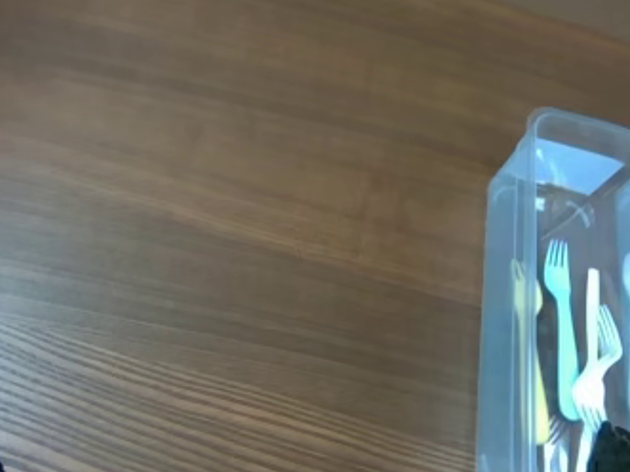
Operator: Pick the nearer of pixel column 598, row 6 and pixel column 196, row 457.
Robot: pixel column 196, row 457
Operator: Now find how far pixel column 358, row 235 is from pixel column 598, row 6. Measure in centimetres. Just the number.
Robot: 41
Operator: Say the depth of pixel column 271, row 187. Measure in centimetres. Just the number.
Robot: 55
